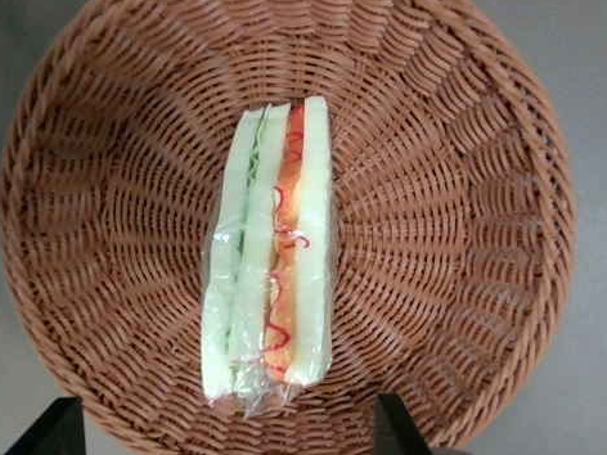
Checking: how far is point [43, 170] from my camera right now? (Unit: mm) 259 millimetres
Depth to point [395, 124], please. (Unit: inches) 10.7 inches
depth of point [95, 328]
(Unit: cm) 29.1 centimetres
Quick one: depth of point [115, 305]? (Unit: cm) 30.4 centimetres
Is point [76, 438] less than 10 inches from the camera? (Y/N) Y
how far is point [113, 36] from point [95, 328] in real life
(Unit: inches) 6.4 inches
